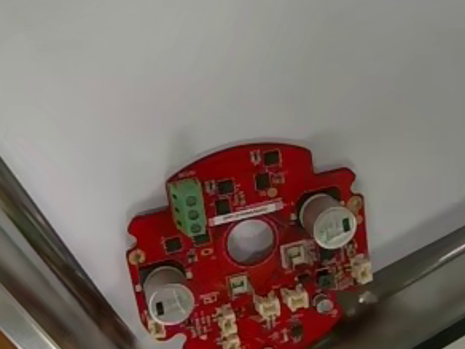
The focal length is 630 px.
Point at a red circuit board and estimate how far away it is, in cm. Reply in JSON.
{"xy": [306, 289], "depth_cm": 24.1}
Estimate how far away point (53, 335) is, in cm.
21.0
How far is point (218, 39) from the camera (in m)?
0.204
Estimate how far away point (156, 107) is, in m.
0.209
